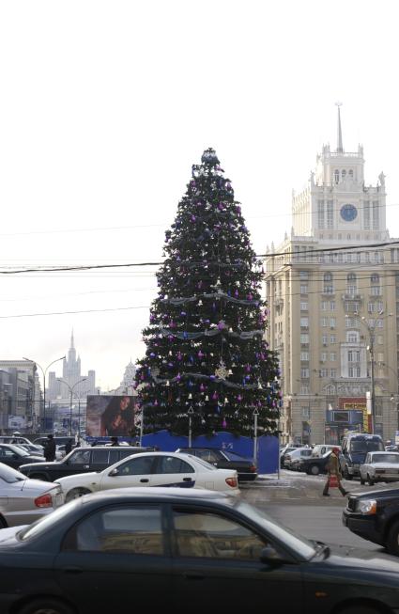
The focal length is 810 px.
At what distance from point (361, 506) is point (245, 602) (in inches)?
271

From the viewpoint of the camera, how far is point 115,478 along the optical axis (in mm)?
17219

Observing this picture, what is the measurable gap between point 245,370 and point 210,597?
27964 millimetres

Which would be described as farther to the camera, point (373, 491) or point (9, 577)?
point (373, 491)

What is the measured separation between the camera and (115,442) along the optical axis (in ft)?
107

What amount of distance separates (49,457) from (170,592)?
92.1 feet

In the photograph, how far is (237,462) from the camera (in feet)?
92.5

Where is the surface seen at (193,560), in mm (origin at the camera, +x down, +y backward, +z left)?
(2060, -6570, 46)

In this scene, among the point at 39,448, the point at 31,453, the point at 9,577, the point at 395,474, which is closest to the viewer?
the point at 9,577

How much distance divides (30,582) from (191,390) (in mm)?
27228

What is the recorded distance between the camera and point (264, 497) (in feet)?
81.9

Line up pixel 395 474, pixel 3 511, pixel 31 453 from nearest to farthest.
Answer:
pixel 3 511 < pixel 395 474 < pixel 31 453

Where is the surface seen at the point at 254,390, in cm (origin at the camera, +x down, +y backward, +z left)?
(359, -3472, -238)

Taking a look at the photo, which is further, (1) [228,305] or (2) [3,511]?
(1) [228,305]

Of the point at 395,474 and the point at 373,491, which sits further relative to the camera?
the point at 395,474

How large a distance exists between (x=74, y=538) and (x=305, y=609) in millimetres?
1974

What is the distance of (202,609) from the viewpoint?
6438 millimetres

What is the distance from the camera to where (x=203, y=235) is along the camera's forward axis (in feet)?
114

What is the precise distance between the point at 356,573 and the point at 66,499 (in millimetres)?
11740

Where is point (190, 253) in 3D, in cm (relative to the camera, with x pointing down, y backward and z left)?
(-231, -3497, 41)

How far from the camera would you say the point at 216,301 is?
3441 cm

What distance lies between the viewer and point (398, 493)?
42.2ft

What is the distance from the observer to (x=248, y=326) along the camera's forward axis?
3512cm
